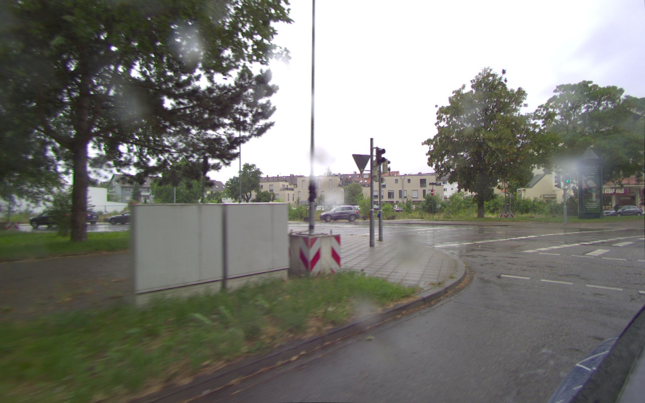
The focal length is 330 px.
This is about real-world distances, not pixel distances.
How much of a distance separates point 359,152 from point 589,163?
22017 millimetres

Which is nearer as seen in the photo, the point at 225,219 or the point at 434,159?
the point at 225,219

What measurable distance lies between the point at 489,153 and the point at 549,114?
931 cm

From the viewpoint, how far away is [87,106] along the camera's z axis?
11.6 m

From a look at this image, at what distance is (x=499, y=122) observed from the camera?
2649cm

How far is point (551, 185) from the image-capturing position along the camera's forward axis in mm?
54312

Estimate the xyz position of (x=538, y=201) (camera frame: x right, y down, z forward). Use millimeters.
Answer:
(31430, 532, 47666)

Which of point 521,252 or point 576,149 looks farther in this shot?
point 576,149

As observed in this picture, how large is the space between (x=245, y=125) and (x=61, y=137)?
20.0 ft

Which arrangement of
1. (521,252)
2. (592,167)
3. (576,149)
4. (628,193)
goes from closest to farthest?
1. (521,252)
2. (592,167)
3. (576,149)
4. (628,193)

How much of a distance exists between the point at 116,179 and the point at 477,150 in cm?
2749

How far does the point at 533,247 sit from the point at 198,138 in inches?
438

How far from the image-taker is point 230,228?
4.97 meters

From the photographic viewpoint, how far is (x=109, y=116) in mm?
13286

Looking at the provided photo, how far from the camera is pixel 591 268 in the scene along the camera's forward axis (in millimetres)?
7166

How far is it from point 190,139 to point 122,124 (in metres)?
3.30

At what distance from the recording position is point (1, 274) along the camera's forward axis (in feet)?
20.3

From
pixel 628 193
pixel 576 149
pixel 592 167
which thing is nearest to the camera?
pixel 592 167

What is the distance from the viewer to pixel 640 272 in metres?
6.83

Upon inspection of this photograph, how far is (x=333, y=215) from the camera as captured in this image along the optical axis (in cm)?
3545

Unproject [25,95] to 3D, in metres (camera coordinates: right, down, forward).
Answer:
(-9.76, -3.27, 11.12)

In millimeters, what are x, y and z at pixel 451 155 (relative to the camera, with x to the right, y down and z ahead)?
(11060, -3315, 27634)

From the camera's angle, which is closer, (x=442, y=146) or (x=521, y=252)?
(x=521, y=252)
